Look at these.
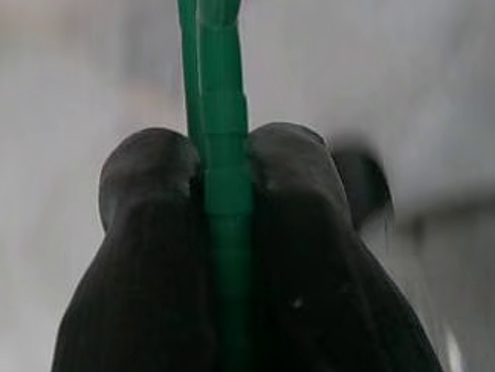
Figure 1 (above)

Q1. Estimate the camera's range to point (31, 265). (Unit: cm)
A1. Roughly 64.8 centimetres from the viewpoint.

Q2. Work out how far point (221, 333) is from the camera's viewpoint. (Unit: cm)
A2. Maybe 6.8 centimetres.

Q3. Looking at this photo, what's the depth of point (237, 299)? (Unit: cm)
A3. Maybe 7.0 centimetres.

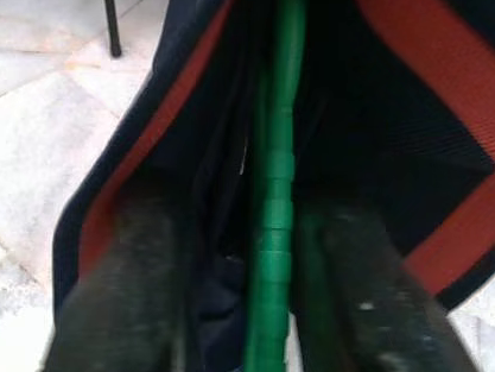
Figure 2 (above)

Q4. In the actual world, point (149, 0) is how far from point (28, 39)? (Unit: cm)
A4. Looks like 28.0 centimetres.

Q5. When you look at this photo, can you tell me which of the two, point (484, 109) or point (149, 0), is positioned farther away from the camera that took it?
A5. Point (149, 0) is more distant.

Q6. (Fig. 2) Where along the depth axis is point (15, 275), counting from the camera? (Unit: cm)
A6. That's 75.7 centimetres.

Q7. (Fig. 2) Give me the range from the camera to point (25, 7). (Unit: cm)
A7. I'd estimate 101.0 centimetres.

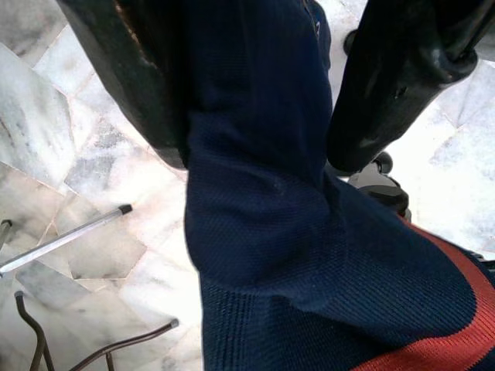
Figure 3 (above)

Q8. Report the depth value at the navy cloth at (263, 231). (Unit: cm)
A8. Looks like 6.4 centimetres.

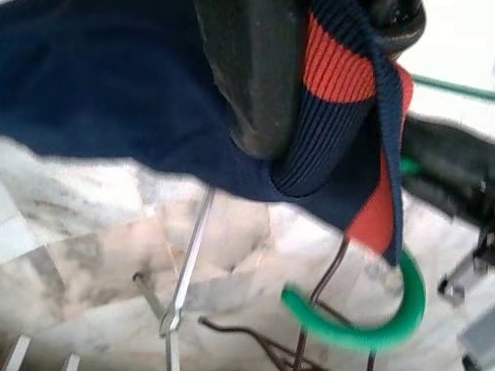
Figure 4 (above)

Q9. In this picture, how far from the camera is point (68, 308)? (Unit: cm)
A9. Looks like 124.3 centimetres.

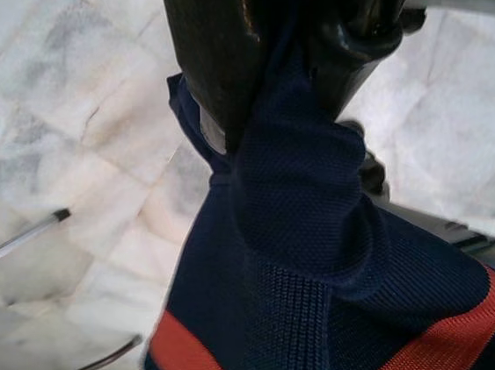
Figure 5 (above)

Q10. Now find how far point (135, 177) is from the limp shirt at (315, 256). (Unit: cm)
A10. Looks like 82.0 centimetres.

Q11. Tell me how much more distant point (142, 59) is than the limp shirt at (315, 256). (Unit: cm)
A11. 67.0 centimetres more distance.

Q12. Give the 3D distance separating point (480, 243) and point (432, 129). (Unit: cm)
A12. It's about 57.7 centimetres.

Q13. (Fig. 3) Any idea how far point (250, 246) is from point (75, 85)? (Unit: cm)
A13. approx 90.4 centimetres

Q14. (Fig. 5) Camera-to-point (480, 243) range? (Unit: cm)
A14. Depth: 28.1 centimetres.

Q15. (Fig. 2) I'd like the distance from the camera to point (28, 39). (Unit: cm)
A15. Depth: 97.3 centimetres.

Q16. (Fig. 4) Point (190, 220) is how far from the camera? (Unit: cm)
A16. Depth: 108.3 centimetres.

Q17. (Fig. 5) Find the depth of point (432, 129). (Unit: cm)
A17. About 78.3 centimetres from the camera.

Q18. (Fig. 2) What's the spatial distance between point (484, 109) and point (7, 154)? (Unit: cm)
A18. That's roughly 92.2 centimetres.

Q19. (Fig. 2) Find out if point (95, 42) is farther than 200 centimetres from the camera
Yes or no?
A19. No.

